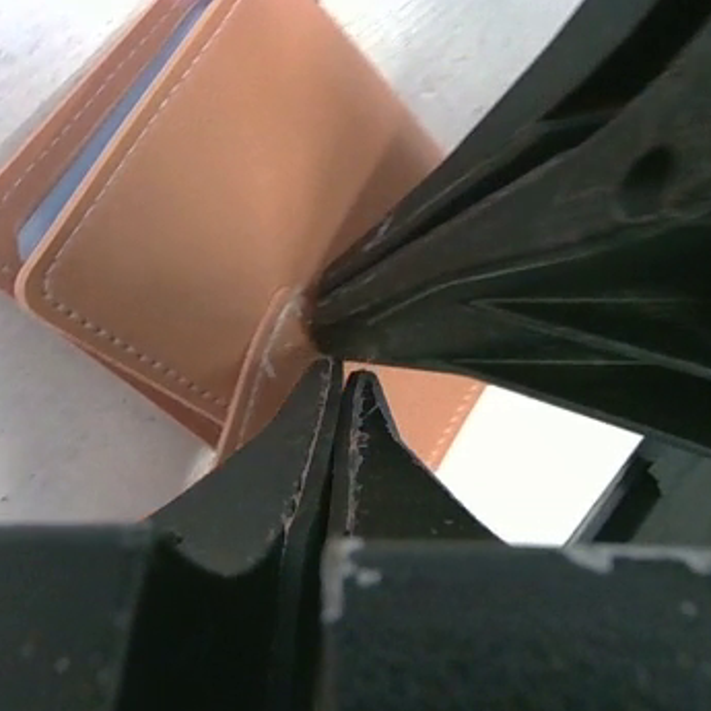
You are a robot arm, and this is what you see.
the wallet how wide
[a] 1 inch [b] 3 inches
b

